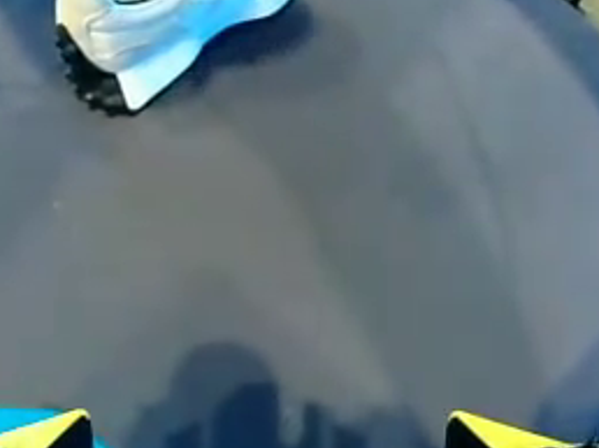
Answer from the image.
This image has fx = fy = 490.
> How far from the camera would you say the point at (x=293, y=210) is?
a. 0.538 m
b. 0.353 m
b
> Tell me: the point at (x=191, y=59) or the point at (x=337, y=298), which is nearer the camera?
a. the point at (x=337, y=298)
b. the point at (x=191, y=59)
a
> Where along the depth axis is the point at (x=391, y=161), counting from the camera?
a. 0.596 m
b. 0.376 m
b
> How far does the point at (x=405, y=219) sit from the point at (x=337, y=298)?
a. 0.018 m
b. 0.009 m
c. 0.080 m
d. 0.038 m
c
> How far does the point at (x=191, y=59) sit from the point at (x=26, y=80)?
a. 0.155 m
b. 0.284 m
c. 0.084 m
a
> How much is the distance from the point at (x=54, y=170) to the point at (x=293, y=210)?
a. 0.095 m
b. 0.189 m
b
